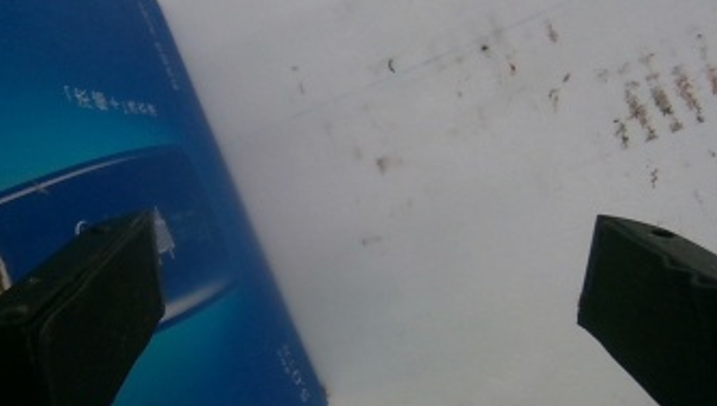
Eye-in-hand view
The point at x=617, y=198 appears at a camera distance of 0.241m.
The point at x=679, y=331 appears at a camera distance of 0.073m.
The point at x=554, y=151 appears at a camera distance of 0.241m.
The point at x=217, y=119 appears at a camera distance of 0.251m.
